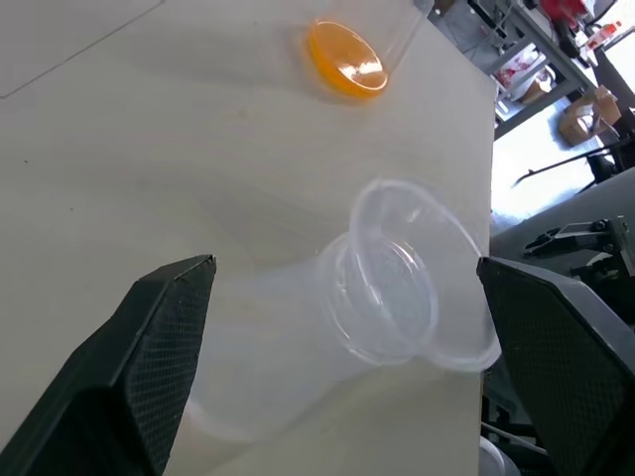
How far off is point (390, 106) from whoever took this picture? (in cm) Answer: 40.2 centimetres
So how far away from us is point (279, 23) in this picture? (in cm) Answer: 36.3 centimetres
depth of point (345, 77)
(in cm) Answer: 36.8 centimetres
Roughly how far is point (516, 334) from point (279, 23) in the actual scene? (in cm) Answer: 36.7 centimetres
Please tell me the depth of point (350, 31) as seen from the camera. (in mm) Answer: 412 millimetres
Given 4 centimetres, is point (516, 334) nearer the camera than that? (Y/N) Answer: N
